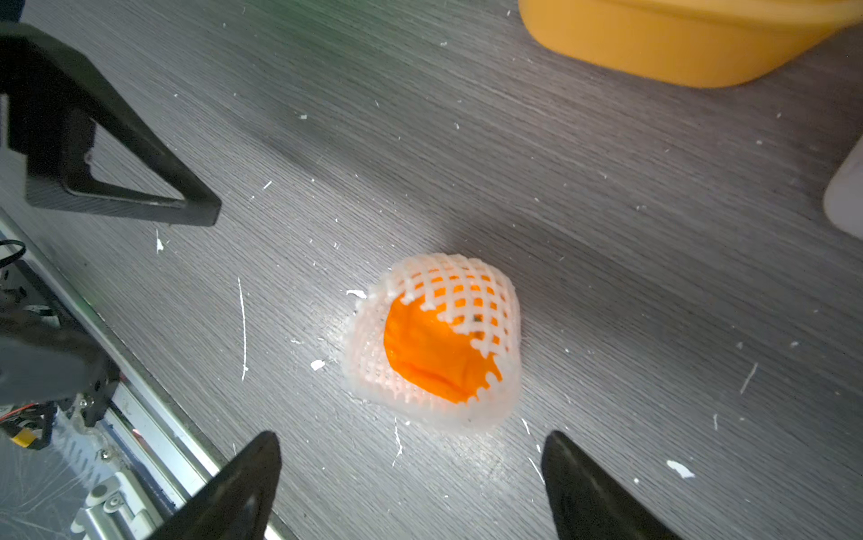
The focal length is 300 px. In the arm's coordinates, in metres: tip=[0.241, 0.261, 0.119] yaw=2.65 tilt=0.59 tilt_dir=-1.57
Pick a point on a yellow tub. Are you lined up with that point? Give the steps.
Yellow tub: pixel (705, 43)
Going straight down, the gripper lands at: (446, 398)
Gap right in the picture ≈ 0.105 m
Gap up in the picture ≈ 0.139 m
Picture right, in the arm's axes = (cos(yaw), sin(yaw)) = (cos(2.65), sin(2.65)) = (-0.882, 0.472)
Picture up, in the arm's axes = (-sin(yaw), cos(yaw)) = (-0.472, -0.882)
Move = gap right × picture right + gap up × picture up = 0.105 × (-0.882, 0.472) + 0.139 × (-0.472, -0.882) = (-0.158, -0.073) m
Target = tip + move = (0.241, 0.261) + (-0.158, -0.073) = (0.083, 0.188) m
Distance to move = √((-0.158)² + (-0.073)²) = 0.174 m
Lined up (within 0.02 m)? 0.174 ≥ 0.02, so no
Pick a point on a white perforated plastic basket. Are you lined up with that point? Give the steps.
White perforated plastic basket: pixel (424, 274)
Going straight down, the gripper lands at: (446, 398)
Gap right in the picture ≈ -0.014 m
Gap up in the picture ≈ 0.053 m
Picture right, in the arm's axes = (cos(yaw), sin(yaw)) = (cos(2.65), sin(2.65)) = (-0.882, 0.472)
Picture up, in the arm's axes = (-sin(yaw), cos(yaw)) = (-0.472, -0.882)
Move = gap right × picture right + gap up × picture up = -0.014 × (-0.882, 0.472) + 0.053 × (-0.472, -0.882) = (-0.013, -0.053) m
Target = tip + move = (0.241, 0.261) + (-0.013, -0.053) = (0.228, 0.208) m
Distance to move = √((-0.013)² + (-0.053)²) = 0.055 m
Lined up (within 0.02 m)? 0.055 ≥ 0.02, so no
